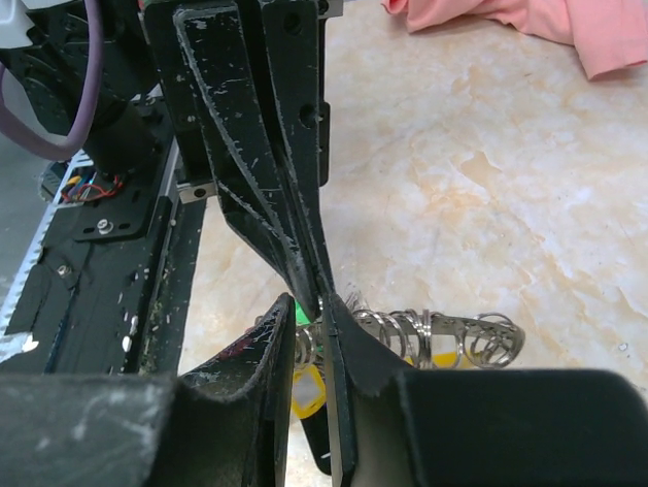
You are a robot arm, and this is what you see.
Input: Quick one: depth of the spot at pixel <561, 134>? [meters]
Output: I'd say 0.35 m.
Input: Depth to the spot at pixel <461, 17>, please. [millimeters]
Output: Its depth is about 470 mm.
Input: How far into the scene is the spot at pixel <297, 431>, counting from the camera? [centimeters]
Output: Estimated at 25 cm.
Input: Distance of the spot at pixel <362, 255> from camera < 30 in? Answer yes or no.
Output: yes
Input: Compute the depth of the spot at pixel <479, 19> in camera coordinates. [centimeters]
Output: It's 46 cm away.
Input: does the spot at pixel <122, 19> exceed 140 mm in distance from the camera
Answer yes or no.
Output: yes
